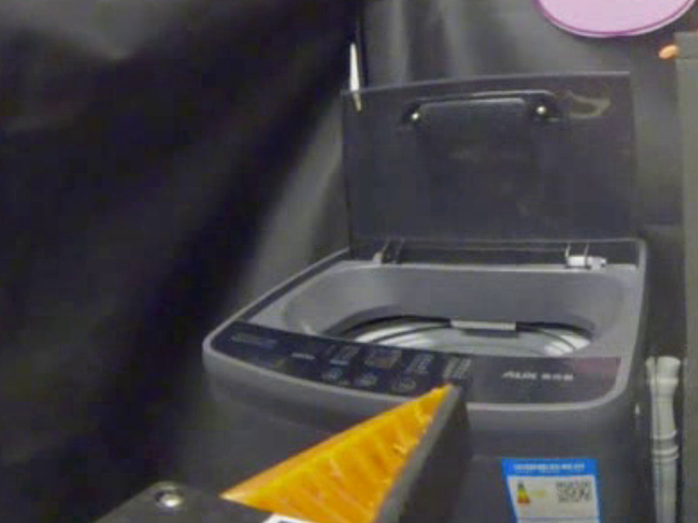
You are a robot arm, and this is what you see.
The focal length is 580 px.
In camera coordinates, the surface at column 436, row 298 has a depth of 0.675m.
The camera sees the surface at column 645, row 507 at a depth of 0.415m.
Of the surface at column 300, row 307 and the surface at column 216, row 382, the shallower in depth is the surface at column 216, row 382.
Relative to the camera, the surface at column 184, row 145 sits at a depth of 0.688m.
